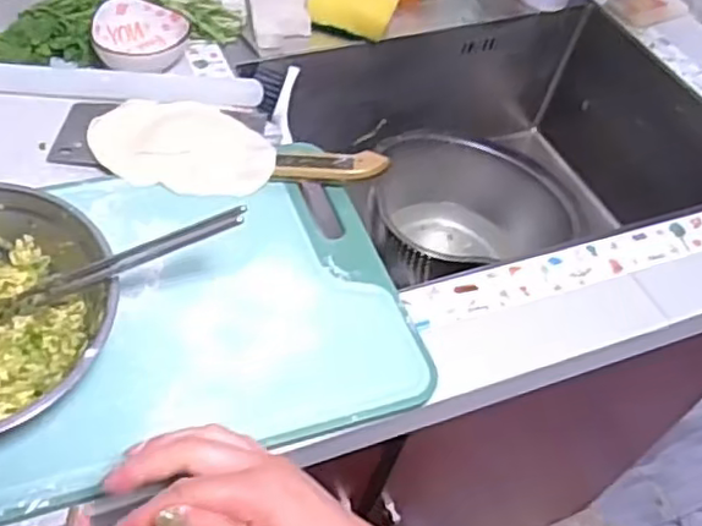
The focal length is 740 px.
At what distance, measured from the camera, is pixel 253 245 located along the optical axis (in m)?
0.579

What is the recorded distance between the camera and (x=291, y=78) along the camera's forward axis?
2.363ft

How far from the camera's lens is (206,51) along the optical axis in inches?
28.93

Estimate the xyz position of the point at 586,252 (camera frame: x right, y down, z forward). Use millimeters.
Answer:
(193, -9, 640)

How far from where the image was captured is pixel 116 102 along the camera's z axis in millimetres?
664

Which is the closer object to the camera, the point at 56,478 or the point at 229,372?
the point at 56,478

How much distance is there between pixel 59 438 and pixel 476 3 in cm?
64.5

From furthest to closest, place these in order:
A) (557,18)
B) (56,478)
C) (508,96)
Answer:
(508,96) → (557,18) → (56,478)

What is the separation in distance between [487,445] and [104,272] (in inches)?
35.87

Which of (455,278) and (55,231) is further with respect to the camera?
(455,278)

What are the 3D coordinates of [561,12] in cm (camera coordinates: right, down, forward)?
(24.4, -29.3, 88.7)

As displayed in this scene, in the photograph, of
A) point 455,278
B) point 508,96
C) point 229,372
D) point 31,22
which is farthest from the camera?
point 508,96

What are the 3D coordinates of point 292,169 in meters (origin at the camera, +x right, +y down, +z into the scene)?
(-0.049, -0.079, 0.618)

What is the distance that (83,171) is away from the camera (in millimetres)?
609

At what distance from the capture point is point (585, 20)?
34.26 inches

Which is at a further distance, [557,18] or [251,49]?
[557,18]

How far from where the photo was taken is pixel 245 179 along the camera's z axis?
2.013ft

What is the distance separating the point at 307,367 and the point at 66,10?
43.7cm

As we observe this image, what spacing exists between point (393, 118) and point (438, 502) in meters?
0.695

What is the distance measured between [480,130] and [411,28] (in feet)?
0.730

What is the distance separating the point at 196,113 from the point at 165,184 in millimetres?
74

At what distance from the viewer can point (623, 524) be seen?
1.307m

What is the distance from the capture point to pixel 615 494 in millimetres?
1333
